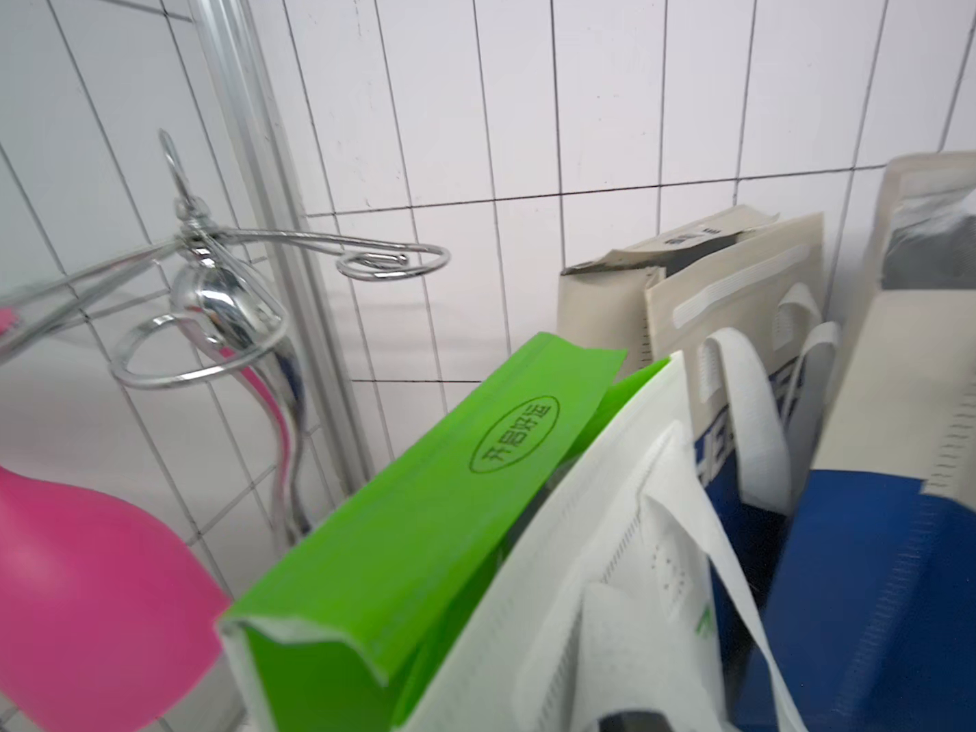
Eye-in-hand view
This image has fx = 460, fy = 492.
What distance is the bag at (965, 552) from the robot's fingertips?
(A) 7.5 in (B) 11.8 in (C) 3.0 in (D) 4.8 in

A

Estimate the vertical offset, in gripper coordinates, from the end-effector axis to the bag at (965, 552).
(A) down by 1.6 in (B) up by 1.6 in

A

